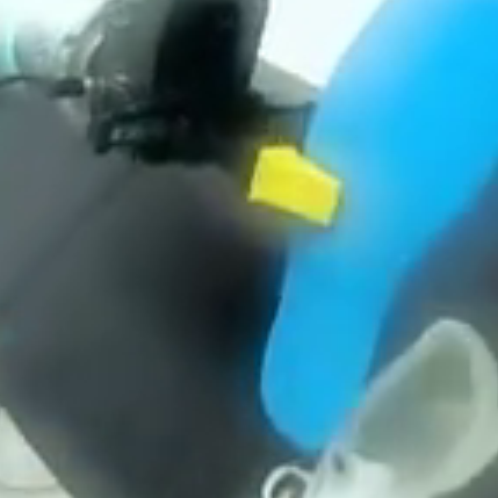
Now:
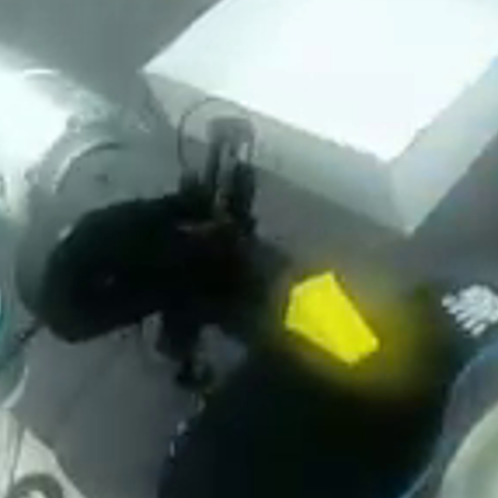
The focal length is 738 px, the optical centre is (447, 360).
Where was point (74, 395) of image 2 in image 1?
[8, 299]
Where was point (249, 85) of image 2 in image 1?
hidden
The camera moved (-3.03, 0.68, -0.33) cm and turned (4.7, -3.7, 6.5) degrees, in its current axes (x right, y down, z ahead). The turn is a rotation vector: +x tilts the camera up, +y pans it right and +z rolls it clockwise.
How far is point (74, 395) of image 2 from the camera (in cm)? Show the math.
In image 1: (8, 299)
Lens distortion: too large to triangulate
Depth by eye ≈ 68.2 cm
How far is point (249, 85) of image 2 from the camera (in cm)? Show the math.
In image 1: hidden, so can't triangulate
Depth by eye ≈ 70.3 cm
